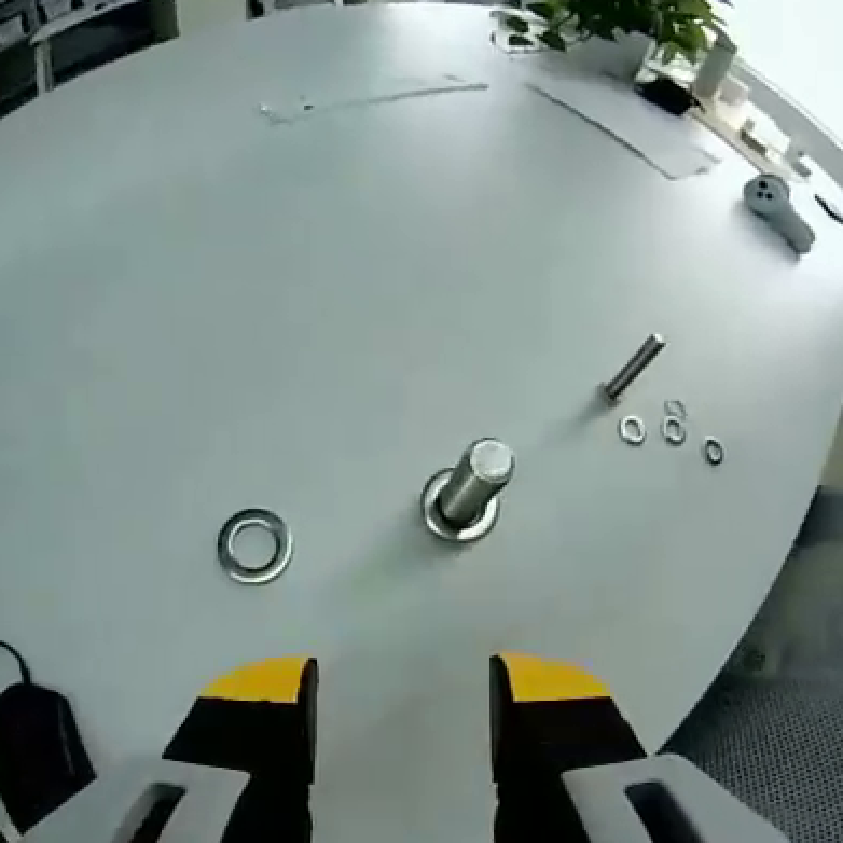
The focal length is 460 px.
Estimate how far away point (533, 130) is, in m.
0.40
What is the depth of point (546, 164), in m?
0.37
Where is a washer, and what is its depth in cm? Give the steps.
Pixel: (266, 520)
Edges: (255, 509), (255, 583)
Size in the image = 583 - 509 = 74 px
Real size ≈ 3.5 cm
Depth = focal length · real size / size in the image = 460 · 3.5 / 74 = 21.8 cm
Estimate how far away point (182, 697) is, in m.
0.17
